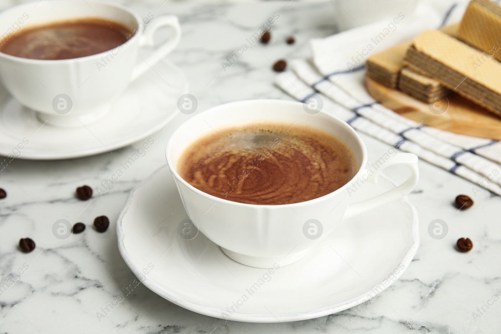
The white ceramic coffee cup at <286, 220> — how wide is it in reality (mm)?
Maybe 82mm.
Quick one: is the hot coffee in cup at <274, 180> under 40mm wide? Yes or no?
no
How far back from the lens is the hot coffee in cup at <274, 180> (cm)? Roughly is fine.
It's 38cm away.
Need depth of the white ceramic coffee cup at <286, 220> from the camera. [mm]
About 344mm.
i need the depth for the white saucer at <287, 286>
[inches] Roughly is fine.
It's 14in away.
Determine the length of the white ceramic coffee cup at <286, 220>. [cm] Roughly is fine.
Best guess, 12cm.
